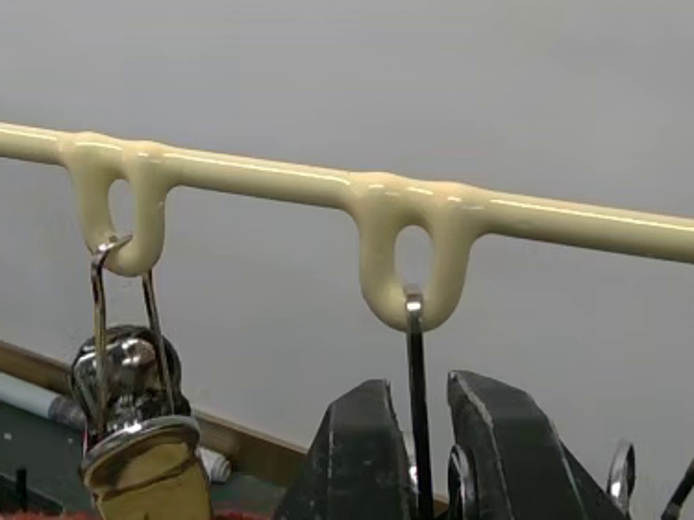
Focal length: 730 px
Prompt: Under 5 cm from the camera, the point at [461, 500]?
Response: no

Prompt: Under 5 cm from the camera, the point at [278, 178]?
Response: no

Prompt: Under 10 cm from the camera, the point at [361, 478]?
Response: yes

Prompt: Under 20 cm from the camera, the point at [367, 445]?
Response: yes

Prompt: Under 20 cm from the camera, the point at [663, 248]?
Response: yes

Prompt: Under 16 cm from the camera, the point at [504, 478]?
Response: yes

